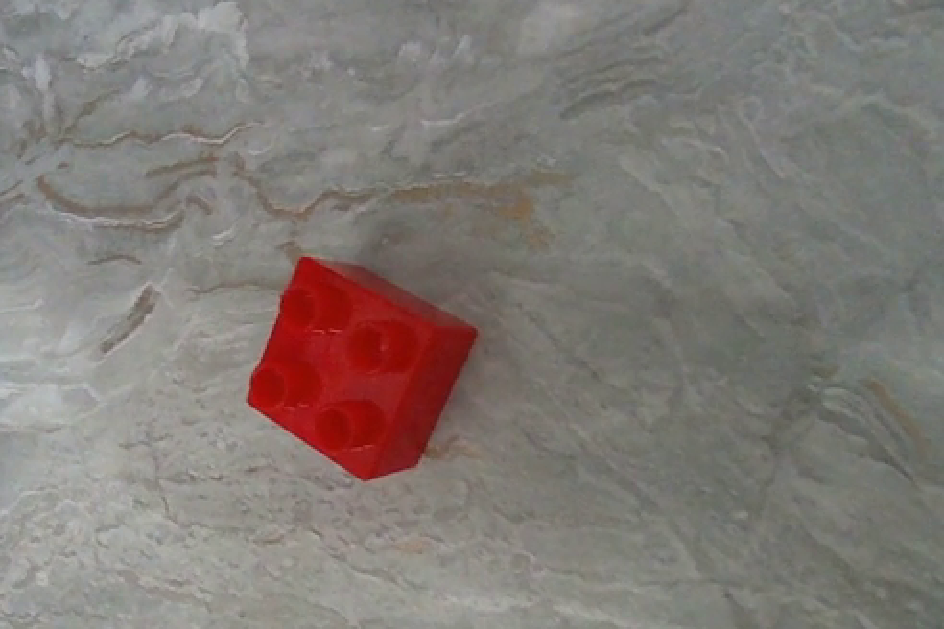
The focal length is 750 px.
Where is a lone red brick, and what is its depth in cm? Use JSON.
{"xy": [359, 369], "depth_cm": 13.2}
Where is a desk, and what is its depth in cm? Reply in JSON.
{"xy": [745, 175], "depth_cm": 12.3}
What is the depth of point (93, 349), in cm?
19.2
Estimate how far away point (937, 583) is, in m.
0.115
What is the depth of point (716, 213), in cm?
12.5
